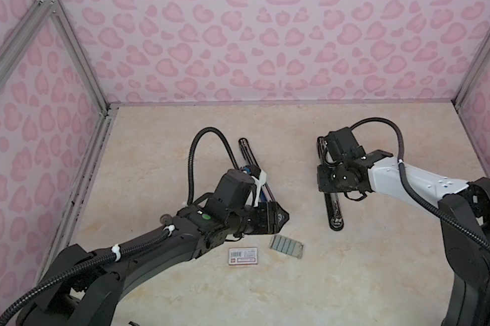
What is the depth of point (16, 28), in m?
0.837
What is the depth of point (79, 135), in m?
1.134
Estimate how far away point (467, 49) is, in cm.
112.1
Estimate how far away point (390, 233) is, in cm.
94.2
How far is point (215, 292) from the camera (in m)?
0.849
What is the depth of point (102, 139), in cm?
116.3
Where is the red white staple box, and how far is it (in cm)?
(237, 256), 88.8 cm
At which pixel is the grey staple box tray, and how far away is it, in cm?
(287, 245), 91.8 cm
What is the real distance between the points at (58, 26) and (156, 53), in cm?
26.0
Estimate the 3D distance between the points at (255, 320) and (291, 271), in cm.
13.5
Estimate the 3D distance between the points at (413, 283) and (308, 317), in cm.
25.9
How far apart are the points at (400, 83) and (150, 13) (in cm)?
80.0
